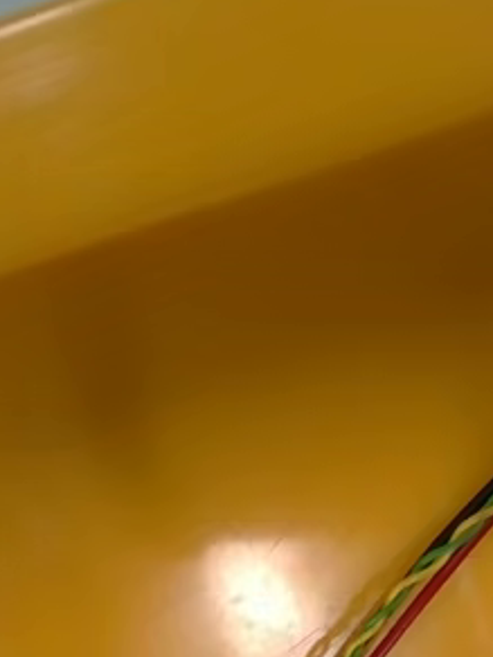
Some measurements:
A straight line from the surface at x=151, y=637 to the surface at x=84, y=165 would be 75mm long.
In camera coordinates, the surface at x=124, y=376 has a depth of 133mm.
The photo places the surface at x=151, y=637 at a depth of 142mm.
